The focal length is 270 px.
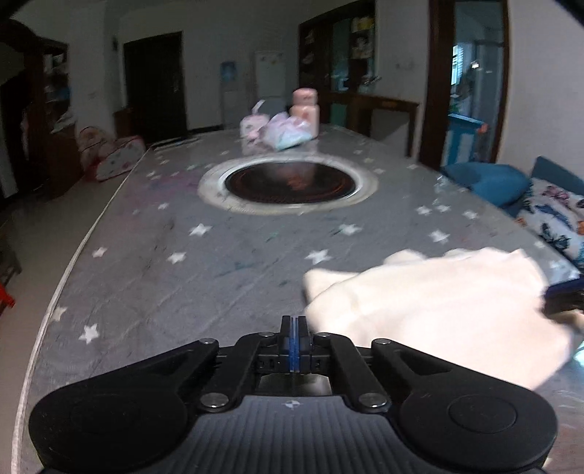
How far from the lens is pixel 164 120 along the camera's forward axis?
381.5 centimetres

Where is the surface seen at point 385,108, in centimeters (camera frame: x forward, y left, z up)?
(205.7, -81.2, 131.2)

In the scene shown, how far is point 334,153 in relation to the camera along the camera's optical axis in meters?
0.628

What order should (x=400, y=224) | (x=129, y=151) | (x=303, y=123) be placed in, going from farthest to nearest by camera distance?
(x=129, y=151)
(x=303, y=123)
(x=400, y=224)

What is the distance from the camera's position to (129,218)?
1.193 ft

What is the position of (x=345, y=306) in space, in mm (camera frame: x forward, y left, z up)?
(186, -36, -35)

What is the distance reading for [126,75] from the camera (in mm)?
3138

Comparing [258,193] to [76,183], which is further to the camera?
[76,183]

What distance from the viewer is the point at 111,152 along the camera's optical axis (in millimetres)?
2639

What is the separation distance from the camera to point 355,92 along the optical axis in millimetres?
2617

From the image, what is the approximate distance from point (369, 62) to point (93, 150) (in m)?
3.845

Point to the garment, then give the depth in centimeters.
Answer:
(430, 313), 18.9 centimeters

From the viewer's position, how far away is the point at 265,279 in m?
0.252

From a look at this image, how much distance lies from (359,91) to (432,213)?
9.069 feet

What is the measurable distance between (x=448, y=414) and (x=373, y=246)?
10.22 inches

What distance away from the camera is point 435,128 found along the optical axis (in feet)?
6.935

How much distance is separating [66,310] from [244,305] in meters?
0.197

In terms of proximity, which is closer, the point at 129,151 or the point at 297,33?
the point at 129,151
